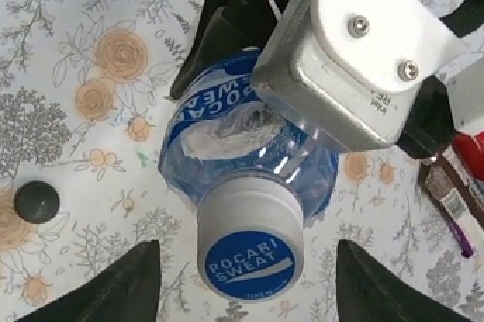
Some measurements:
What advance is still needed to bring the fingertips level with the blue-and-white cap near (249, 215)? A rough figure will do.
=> 6 millimetres
